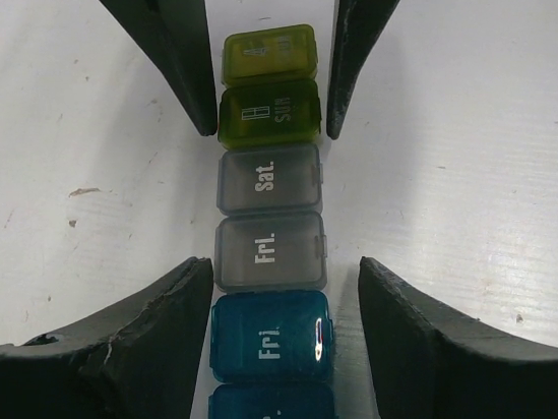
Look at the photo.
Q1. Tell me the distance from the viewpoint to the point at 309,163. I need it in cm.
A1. Looks like 15.1 cm.

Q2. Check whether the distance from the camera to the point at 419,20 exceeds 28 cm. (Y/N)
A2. N

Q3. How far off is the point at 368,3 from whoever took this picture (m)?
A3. About 0.106 m from the camera.

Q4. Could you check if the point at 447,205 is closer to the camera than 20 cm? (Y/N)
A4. Y

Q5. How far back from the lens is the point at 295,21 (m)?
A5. About 0.208 m.

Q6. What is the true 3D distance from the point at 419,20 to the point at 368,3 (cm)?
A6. Just about 10.4 cm.

